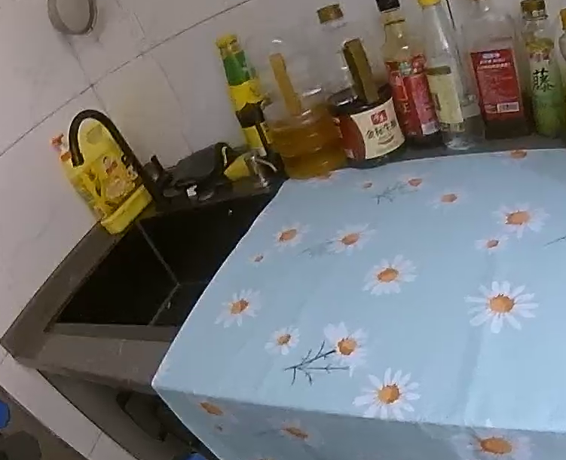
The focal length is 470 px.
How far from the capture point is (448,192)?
1.850 ft

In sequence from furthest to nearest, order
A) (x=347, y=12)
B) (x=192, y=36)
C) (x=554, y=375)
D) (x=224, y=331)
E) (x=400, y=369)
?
(x=192, y=36) → (x=347, y=12) → (x=224, y=331) → (x=400, y=369) → (x=554, y=375)

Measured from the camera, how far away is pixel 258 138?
816 millimetres

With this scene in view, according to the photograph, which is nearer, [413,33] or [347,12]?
[413,33]

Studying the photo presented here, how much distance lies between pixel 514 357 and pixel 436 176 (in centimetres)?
33.3

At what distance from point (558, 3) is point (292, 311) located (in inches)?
21.62

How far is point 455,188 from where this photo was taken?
0.567 metres

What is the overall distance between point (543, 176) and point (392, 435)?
37.4 cm

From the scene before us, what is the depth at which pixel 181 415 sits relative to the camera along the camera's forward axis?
53.6 cm

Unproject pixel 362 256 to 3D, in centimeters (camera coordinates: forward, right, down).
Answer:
(52.8, 9.1, 3.1)

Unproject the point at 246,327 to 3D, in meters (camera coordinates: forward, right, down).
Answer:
(0.516, -0.042, 0.108)

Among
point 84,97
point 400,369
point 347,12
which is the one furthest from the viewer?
point 84,97

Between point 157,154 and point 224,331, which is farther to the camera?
point 157,154

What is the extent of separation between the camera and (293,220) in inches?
26.44

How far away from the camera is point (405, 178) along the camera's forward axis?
0.638m

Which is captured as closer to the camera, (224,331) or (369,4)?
(224,331)

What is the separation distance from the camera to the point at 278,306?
0.522m

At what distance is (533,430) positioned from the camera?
271 millimetres

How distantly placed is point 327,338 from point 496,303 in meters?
0.166

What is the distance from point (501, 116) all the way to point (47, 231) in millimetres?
885

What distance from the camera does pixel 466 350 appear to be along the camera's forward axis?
35.5 centimetres

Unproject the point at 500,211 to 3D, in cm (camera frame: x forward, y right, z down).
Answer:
(48.9, 24.4, -2.8)

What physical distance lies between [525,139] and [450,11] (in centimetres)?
22.2
